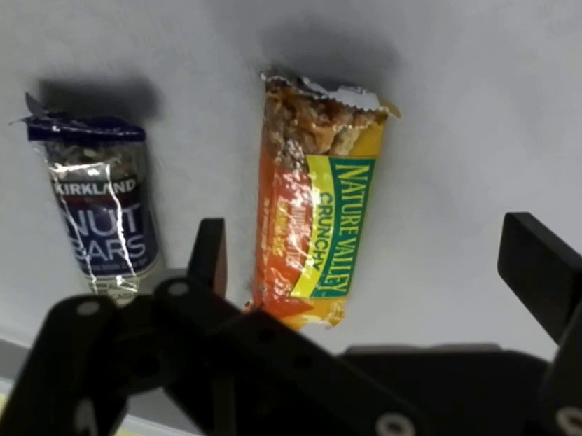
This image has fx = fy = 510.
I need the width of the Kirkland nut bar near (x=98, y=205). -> roughly 1.4 in
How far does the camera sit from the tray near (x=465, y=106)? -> roughly 7.6 in
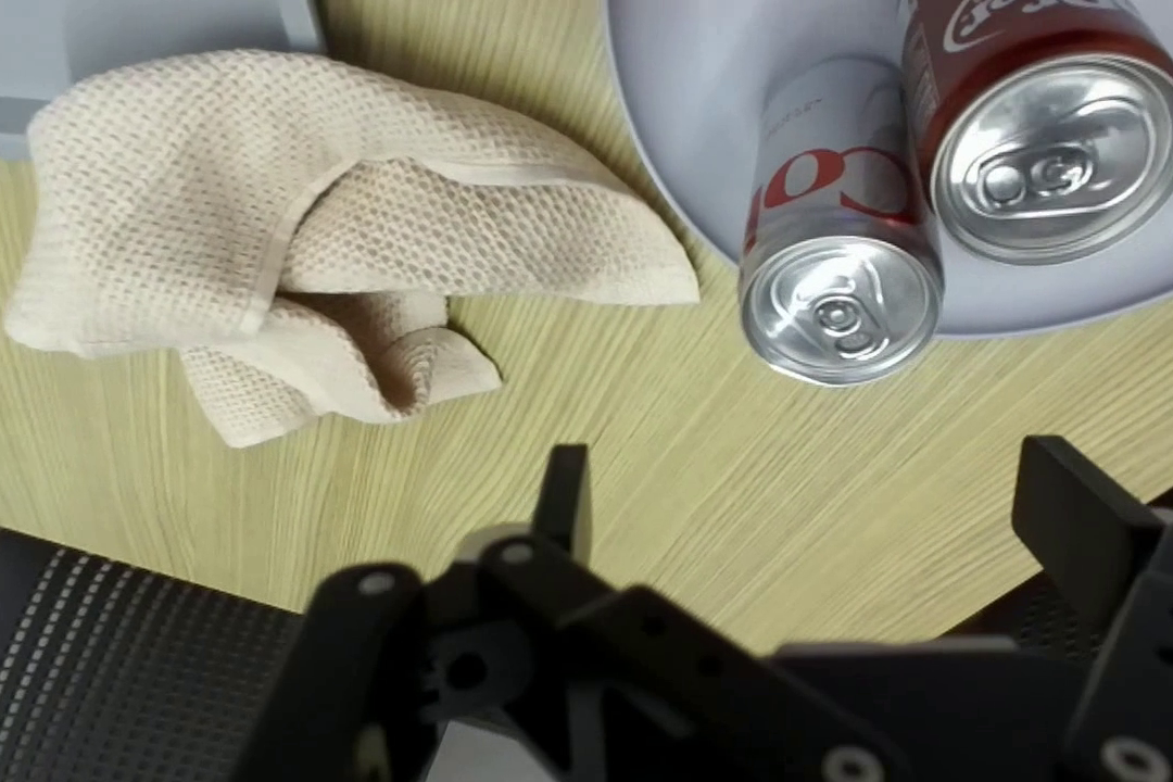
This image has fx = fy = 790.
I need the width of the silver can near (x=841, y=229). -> roughly 1.9 in
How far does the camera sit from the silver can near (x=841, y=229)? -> roughly 7.9 in
